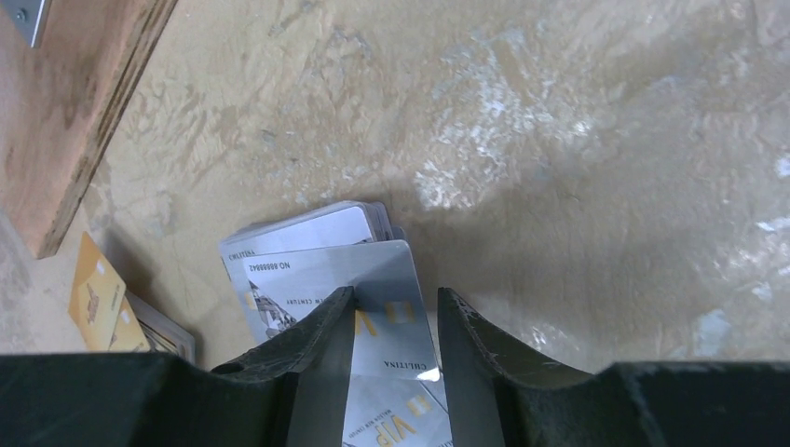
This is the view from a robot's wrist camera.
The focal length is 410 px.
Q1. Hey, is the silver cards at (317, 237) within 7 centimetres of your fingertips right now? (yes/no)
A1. Yes.

